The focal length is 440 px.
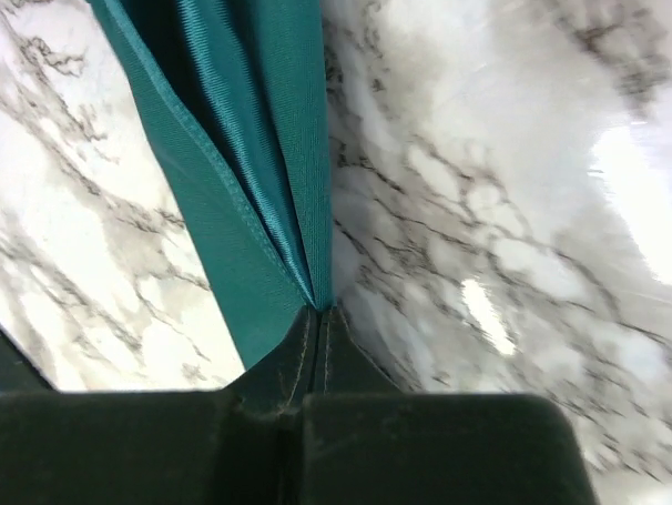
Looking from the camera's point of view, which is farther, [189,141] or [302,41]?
[189,141]

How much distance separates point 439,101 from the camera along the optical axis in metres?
0.138

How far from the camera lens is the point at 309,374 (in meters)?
0.089

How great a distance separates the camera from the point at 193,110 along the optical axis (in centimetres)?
12.9

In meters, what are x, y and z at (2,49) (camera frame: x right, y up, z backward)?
(-0.149, 0.091, -0.196)

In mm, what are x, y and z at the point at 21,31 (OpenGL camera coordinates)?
(-135, 95, -188)

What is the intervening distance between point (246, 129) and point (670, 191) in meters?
0.124

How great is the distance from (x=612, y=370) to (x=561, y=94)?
0.099m

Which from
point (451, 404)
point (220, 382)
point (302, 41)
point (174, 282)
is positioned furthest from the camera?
point (220, 382)

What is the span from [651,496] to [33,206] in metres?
0.322

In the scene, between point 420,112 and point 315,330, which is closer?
point 315,330

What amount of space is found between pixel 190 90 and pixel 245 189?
0.032m

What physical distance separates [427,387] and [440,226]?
7.6 centimetres

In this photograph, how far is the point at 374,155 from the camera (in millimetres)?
153

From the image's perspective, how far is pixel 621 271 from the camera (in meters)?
0.139

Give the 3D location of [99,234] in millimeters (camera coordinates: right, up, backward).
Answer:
(-123, 9, -225)

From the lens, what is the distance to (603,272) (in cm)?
14.2

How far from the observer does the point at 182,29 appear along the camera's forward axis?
0.120m

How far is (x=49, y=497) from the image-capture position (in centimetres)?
3.0

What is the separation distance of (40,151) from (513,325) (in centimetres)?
23.3

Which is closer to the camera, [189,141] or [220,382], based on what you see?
[189,141]

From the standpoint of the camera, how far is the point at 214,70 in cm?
11.9

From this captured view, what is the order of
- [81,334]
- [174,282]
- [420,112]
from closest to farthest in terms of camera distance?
1. [420,112]
2. [174,282]
3. [81,334]
